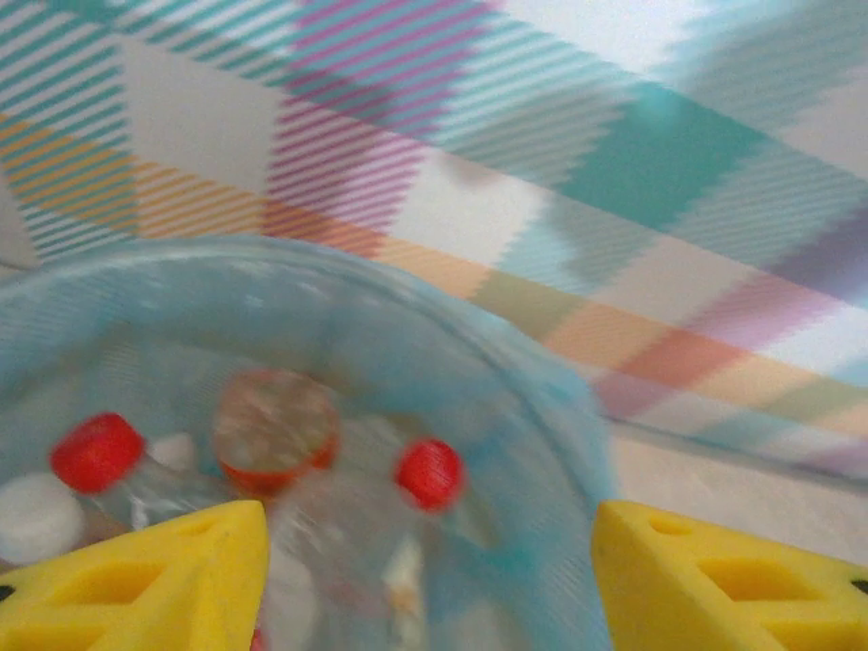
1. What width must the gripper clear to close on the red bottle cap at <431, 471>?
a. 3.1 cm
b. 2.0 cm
a. 3.1 cm
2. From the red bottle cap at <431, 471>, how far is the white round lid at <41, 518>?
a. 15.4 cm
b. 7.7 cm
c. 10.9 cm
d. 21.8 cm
a. 15.4 cm
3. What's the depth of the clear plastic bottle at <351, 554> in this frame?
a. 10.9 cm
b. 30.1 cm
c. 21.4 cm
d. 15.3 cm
c. 21.4 cm
